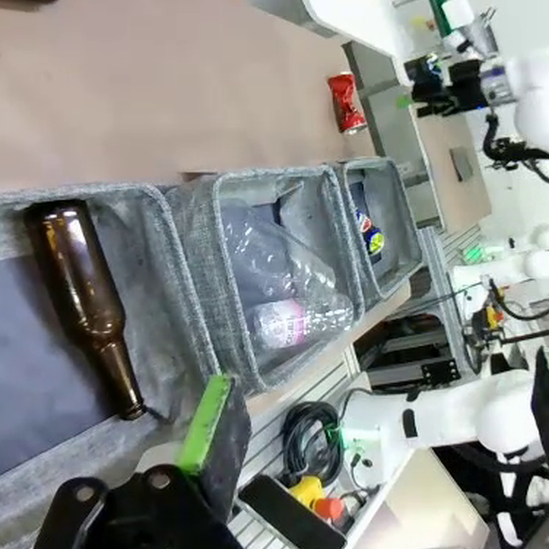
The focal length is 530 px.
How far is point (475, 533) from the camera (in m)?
1.136
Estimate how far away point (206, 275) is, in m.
0.488
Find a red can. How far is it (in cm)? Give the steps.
Location: (346, 104)
Opposite edges: (338, 75), (354, 132)
Size in pixels = √((354 − 338)² + (132 − 75)²) = 59 px
Real size ≈ 12.2 cm
Depth = focal length × real size / size in pixels = 530 × 12.2 / 59 = 109.6 cm
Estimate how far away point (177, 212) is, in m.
0.505
